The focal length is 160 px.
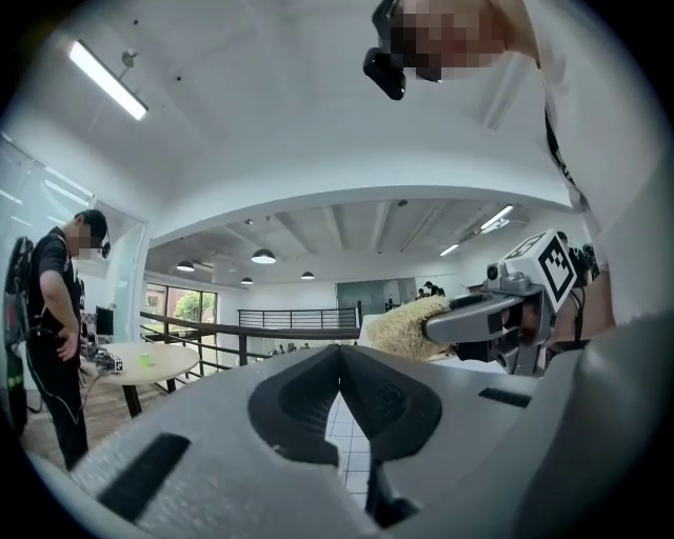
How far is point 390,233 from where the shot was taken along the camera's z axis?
5.461 metres

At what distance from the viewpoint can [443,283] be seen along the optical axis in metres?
6.751

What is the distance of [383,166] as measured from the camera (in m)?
1.333

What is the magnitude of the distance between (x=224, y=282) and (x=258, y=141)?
17.540 ft

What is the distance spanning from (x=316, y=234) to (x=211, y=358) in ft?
24.491

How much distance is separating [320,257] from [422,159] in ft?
20.632

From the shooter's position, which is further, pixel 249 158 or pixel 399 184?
pixel 249 158

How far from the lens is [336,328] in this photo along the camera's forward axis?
3.850ft

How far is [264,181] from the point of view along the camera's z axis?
1471mm

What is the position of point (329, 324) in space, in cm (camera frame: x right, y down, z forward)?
(-38.6, 259.7, 698.0)

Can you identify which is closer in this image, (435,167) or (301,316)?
(435,167)

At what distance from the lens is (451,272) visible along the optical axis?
6786 mm

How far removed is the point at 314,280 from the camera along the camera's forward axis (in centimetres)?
724.5

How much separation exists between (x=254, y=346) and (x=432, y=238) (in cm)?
1034.6

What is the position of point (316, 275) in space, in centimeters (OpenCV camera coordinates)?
(-97.1, 34.5, 724.1)

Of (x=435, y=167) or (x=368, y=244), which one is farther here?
(x=368, y=244)

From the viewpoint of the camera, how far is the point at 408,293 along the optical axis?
697.0 cm

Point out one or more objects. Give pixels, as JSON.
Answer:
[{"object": "scrubber", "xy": [405, 325]}]
